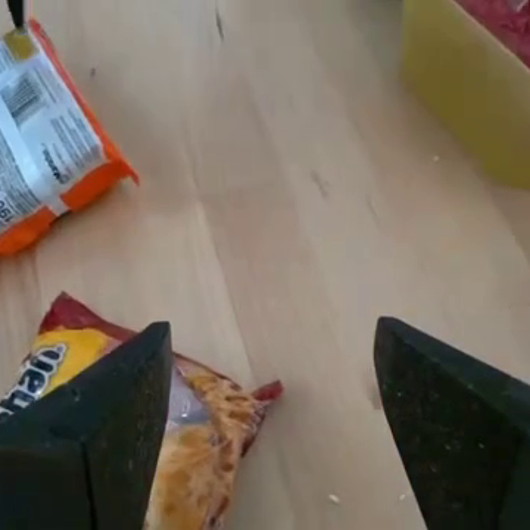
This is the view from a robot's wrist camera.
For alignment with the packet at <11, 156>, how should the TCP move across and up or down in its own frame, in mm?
121 left and 22 up
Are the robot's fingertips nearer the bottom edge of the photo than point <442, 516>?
no
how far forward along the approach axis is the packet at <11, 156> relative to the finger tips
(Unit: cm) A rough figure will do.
15
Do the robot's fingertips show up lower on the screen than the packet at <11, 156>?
yes
